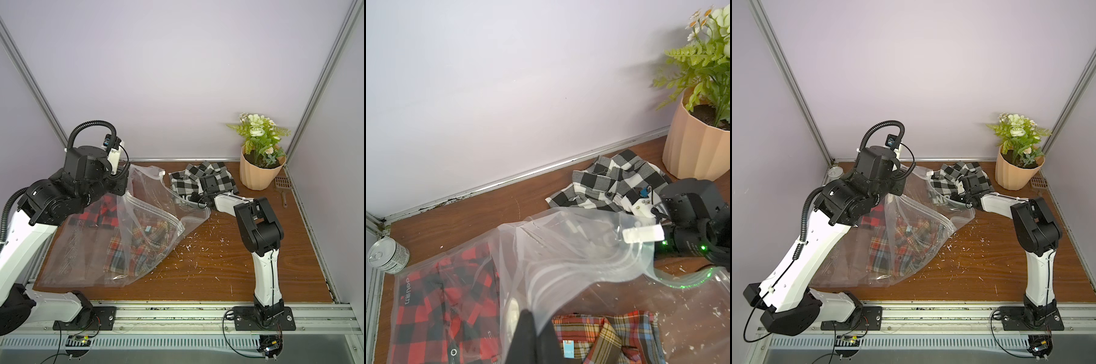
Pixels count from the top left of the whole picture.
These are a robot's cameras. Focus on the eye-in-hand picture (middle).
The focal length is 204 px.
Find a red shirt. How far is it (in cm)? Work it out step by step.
Pixel: (442, 302)
Edge pixels: (393, 300), (498, 300)
Size in the image = 498 - 393 = 105 px
Actual size ≈ 26.2 cm
Distance from the camera = focal length × actual size / size in the image = 204 × 26.2 / 105 = 50.9 cm
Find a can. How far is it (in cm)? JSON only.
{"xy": [388, 255], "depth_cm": 51.4}
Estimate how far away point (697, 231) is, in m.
0.309
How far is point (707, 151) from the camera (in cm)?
46.7
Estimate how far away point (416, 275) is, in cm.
52.5
